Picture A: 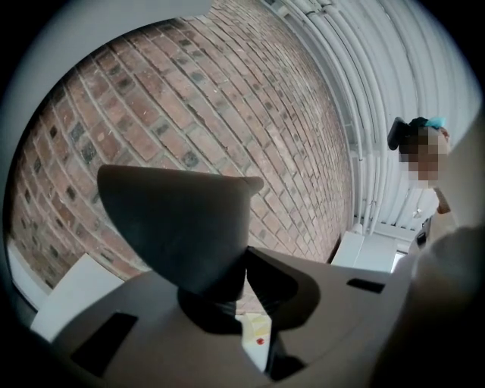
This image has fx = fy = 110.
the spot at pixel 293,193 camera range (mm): 496
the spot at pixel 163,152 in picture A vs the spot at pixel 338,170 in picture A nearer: spot at pixel 163,152 in picture A
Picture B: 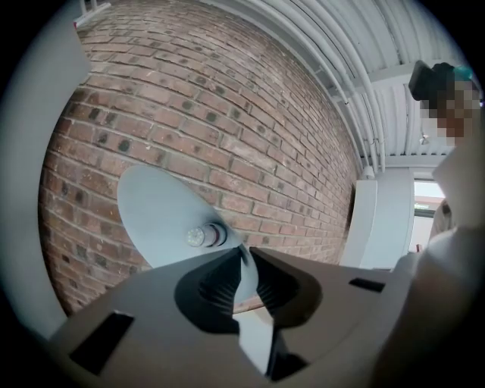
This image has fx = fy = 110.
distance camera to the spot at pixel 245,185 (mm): 386
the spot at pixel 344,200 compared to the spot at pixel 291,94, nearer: spot at pixel 291,94
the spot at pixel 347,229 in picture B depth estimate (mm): 1216
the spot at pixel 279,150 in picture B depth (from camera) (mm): 457
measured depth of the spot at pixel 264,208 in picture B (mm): 434
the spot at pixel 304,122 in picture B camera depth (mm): 548
